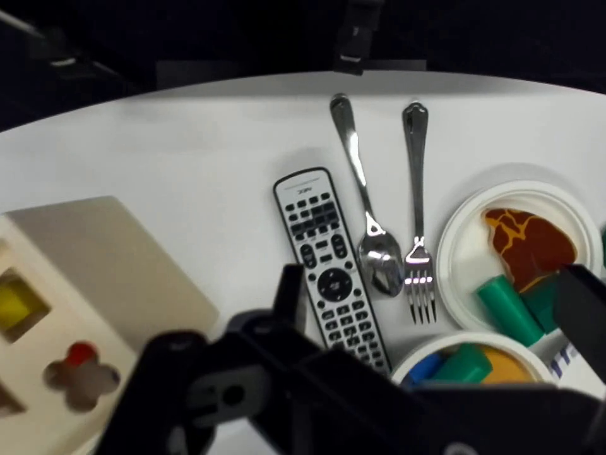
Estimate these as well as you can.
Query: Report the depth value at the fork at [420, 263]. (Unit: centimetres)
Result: 41.5 cm
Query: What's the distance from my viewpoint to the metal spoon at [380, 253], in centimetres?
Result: 41.4 cm
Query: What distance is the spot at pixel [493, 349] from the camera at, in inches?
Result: 15.7 in
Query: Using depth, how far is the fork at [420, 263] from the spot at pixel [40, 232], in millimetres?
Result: 292 mm
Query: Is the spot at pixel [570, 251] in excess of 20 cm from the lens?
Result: Yep
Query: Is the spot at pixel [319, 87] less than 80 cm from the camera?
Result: Yep
